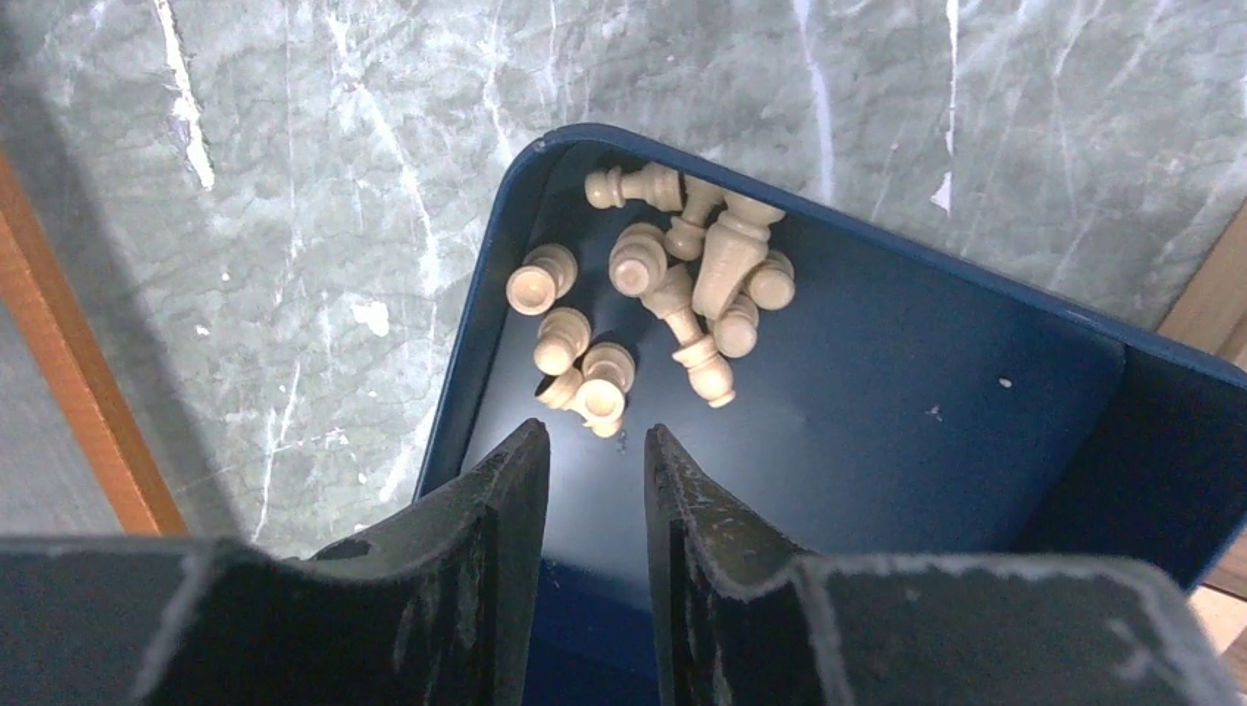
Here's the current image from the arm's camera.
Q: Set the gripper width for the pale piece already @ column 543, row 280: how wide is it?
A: 0.013 m.
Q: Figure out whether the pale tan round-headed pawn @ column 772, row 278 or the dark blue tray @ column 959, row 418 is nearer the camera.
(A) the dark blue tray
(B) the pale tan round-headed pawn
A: B
